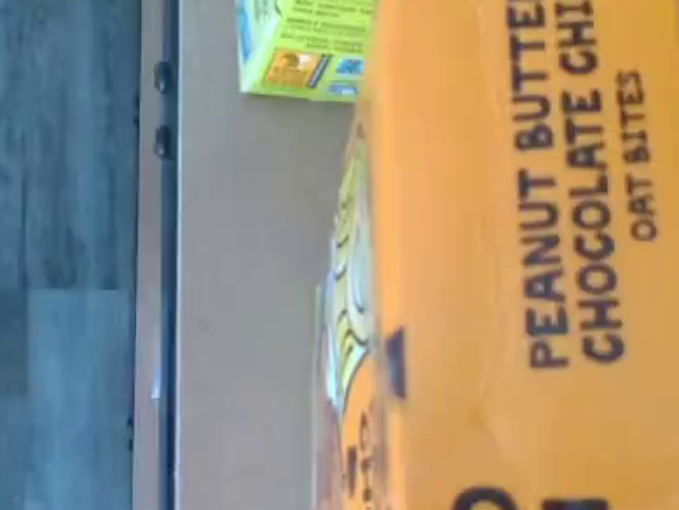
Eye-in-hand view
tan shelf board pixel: [250, 386]
